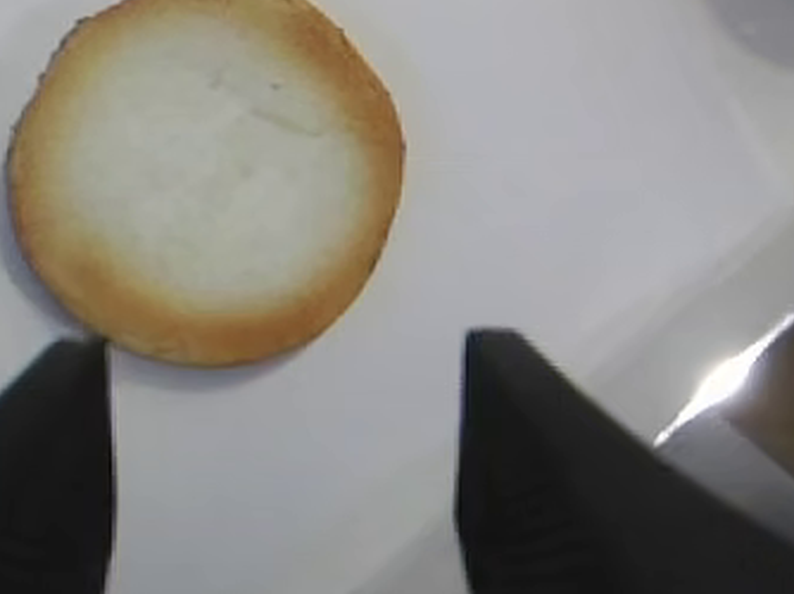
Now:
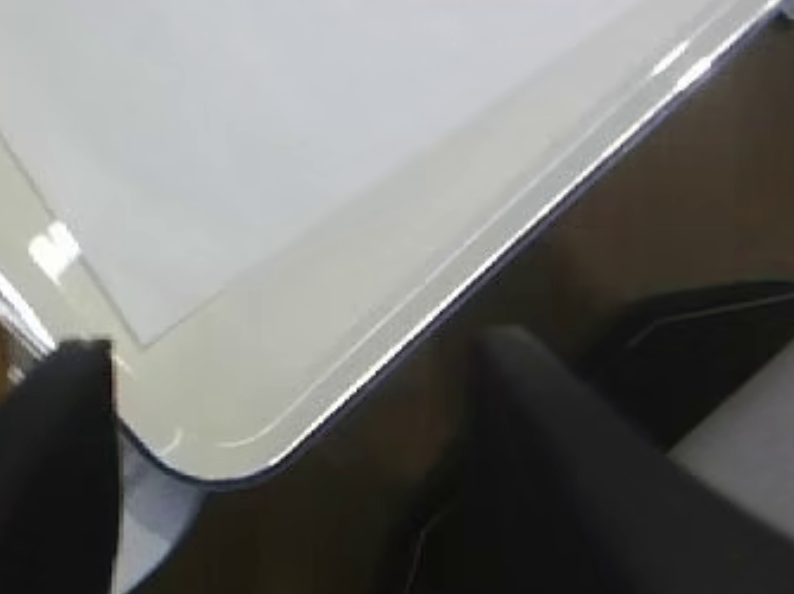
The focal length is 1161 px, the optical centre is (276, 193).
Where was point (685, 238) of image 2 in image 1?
hidden
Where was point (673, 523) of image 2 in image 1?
on the gripper
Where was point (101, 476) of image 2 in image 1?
on the gripper
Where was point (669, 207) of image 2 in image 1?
hidden
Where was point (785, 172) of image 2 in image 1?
hidden
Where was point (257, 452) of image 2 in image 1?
out of view
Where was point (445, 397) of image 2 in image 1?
hidden
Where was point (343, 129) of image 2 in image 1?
out of view
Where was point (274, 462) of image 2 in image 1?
out of view
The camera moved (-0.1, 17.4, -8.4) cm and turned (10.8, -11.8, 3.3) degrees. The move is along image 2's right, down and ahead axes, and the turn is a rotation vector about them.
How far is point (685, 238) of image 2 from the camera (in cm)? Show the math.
In image 1: hidden, so can't triangulate
Depth by eye ~ 116.7 cm
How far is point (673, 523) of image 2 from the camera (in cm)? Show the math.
In image 1: it moves with the camera, so can't triangulate
Depth by eye ~ 8.1 cm
